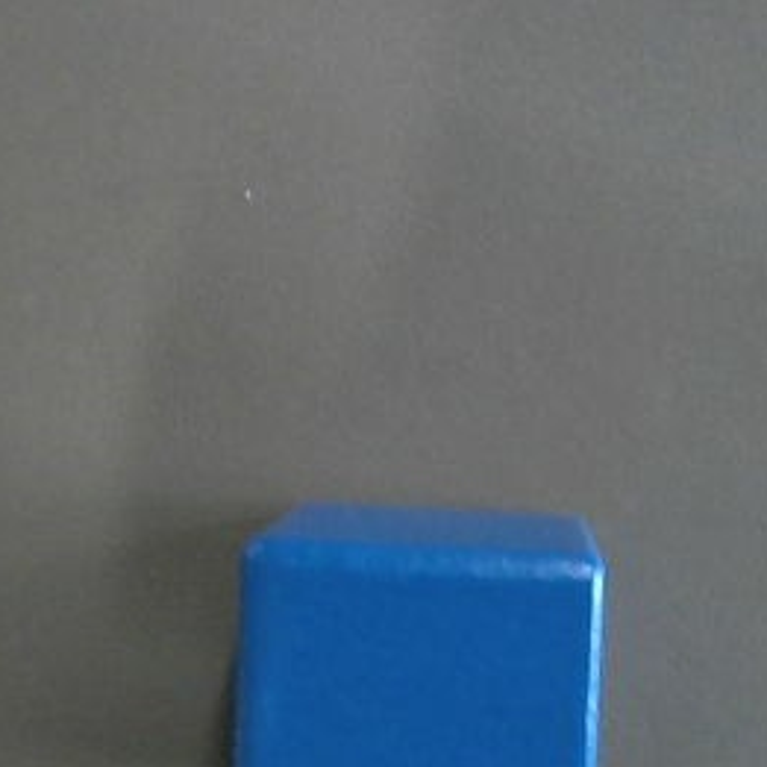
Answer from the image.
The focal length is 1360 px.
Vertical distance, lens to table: 0.235 m
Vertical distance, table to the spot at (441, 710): 0.053 m
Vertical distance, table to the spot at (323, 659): 0.053 m
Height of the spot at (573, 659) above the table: 0.053 m
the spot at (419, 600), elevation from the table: 0.053 m
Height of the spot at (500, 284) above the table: 0.000 m
